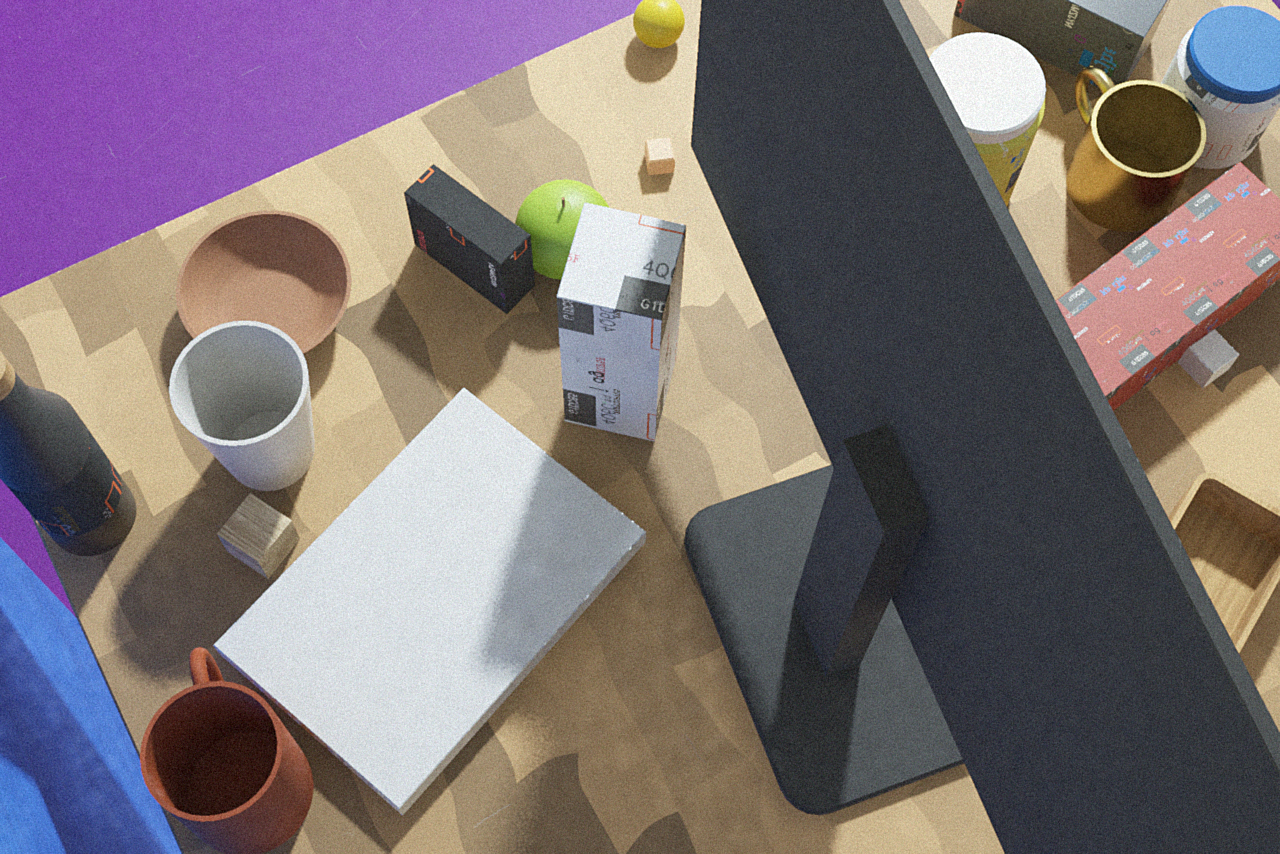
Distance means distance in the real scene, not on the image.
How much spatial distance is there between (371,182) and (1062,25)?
52.9 centimetres

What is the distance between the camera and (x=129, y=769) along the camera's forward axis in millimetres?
1637

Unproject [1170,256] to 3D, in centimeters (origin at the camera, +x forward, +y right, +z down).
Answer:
(120.3, 36.6, -11.8)

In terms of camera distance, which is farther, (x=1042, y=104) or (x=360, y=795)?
(x=1042, y=104)

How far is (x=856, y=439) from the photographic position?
0.91 metres

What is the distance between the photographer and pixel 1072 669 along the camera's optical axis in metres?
0.77

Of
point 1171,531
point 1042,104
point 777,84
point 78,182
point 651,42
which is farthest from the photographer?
point 78,182

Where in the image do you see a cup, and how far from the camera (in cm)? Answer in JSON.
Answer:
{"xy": [247, 402], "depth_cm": 119.7}

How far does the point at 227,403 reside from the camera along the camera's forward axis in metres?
1.18

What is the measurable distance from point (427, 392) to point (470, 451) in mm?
67

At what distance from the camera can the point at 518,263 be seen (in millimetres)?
1208

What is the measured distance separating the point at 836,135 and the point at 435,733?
0.48 metres

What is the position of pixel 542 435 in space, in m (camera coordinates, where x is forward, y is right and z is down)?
(1.213, -0.068, 0.006)

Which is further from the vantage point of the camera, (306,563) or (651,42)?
(651,42)

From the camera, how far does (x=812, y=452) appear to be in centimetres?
121.1

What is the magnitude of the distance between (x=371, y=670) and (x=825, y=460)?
34.1 cm

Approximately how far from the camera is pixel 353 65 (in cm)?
223.2

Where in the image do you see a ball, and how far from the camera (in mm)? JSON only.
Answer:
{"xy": [658, 22], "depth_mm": 1312}

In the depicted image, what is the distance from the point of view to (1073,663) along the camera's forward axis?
76.2cm
